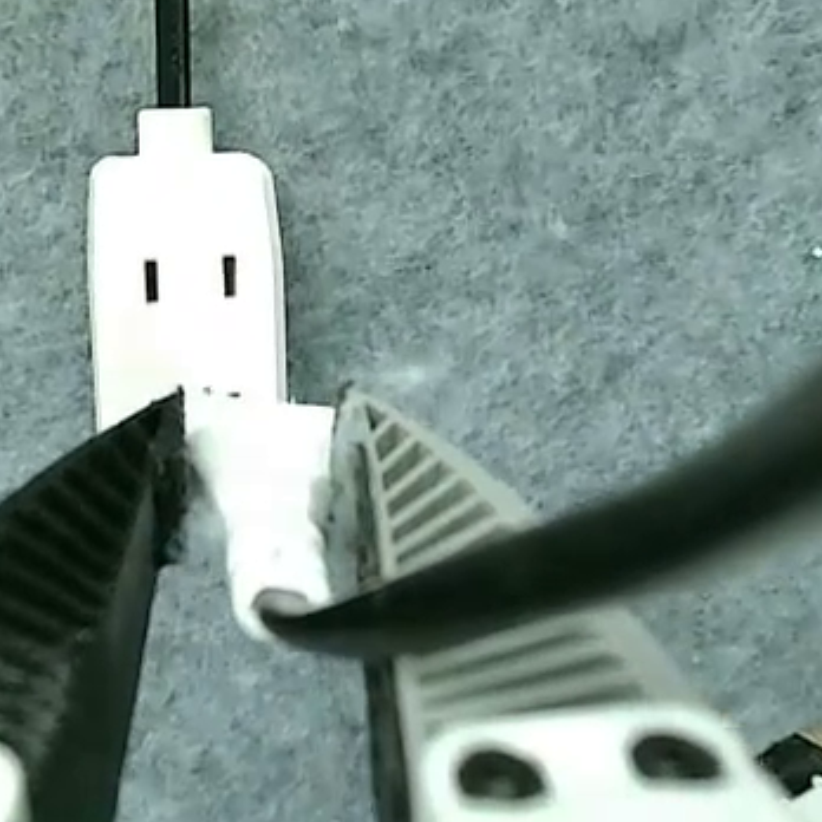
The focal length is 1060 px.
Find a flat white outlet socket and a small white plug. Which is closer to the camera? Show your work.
Flat white outlet socket: at (187, 277), depth: about 16.4 cm
Small white plug: at (263, 523), depth: about 11.8 cm
Comparison: 11.8 < 16.4
Closer: small white plug
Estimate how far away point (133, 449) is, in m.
0.121
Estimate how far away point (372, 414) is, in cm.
13.0
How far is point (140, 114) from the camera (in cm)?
16.8
